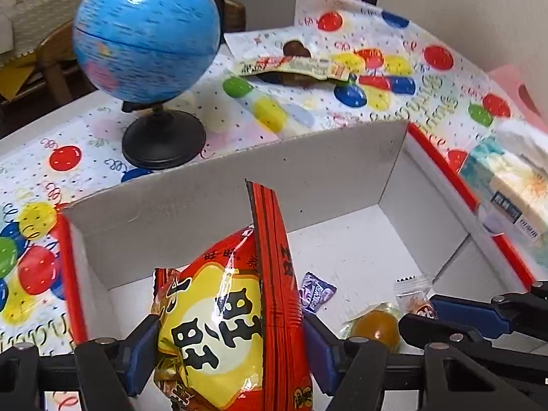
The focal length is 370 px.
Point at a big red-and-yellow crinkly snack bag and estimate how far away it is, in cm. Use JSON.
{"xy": [233, 362], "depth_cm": 11.8}
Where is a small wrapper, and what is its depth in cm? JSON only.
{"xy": [318, 68], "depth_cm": 45.2}
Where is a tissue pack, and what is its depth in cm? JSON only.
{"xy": [519, 197], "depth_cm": 27.8}
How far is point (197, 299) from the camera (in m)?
0.132
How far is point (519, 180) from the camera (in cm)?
28.2
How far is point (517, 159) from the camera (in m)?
0.294
